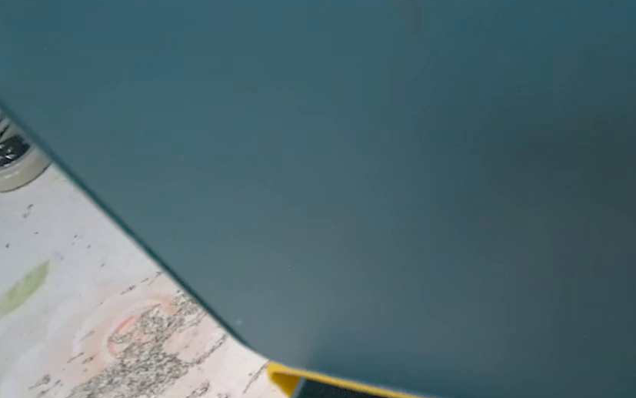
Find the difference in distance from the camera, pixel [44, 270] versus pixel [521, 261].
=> 251 mm
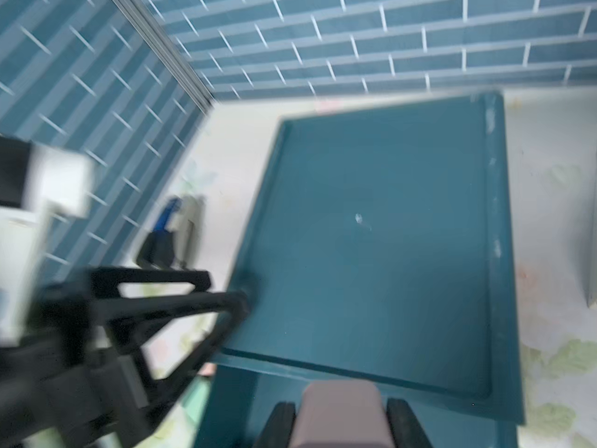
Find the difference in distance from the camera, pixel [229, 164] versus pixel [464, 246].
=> 520 mm
